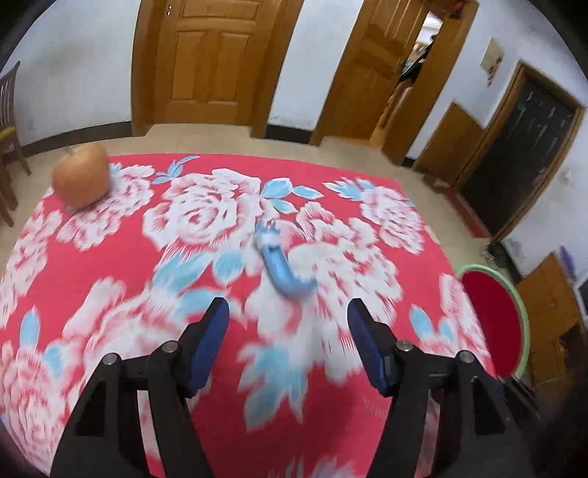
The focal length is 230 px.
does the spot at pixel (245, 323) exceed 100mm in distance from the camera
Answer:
Yes.
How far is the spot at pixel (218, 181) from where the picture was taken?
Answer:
23.4cm.
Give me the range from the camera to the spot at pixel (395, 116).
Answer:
178.5cm.
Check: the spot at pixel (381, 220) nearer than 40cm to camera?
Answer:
Yes.
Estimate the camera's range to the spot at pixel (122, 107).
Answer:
98.5cm.
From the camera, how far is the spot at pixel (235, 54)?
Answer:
108.6cm.
